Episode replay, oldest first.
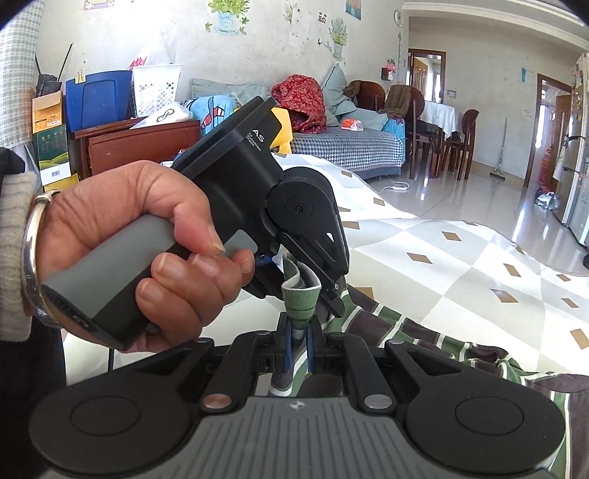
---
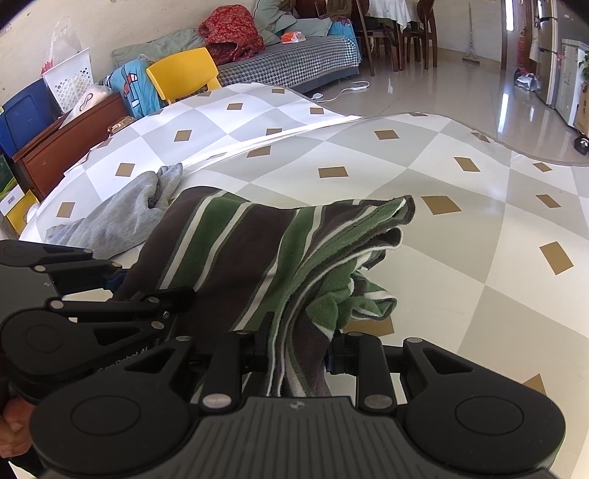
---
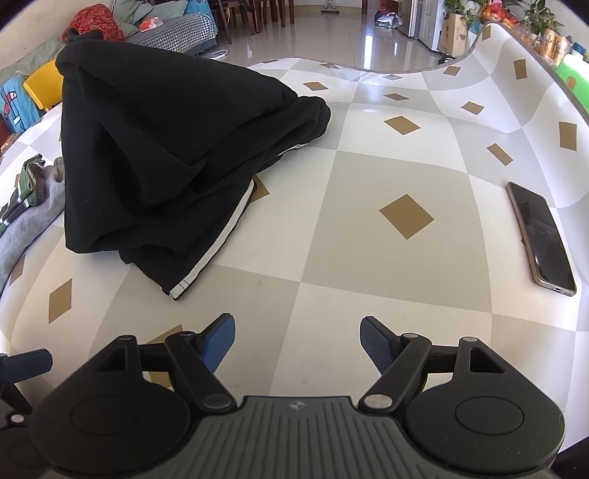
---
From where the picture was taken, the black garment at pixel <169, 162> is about 0.18 m away.
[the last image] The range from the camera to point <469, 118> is 0.41 m.
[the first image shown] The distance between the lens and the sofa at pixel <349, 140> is 1.52 m.
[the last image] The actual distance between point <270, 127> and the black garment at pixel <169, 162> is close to 0.12 m.
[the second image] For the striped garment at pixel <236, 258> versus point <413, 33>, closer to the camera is the striped garment at pixel <236, 258>.
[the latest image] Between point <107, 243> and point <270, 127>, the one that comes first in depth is point <107, 243>.
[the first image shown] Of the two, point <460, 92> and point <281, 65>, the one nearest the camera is point <281, 65>.
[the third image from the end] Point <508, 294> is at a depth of 0.34 m.
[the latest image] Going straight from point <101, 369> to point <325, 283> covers 0.19 m.
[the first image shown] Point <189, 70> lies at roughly 1.19 m from the camera.
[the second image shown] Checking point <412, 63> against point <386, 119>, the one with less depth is point <386, 119>.
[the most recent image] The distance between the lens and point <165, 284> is 0.22 m.
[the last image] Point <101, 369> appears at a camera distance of 0.06 m.
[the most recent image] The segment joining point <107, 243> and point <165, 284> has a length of 0.08 m.
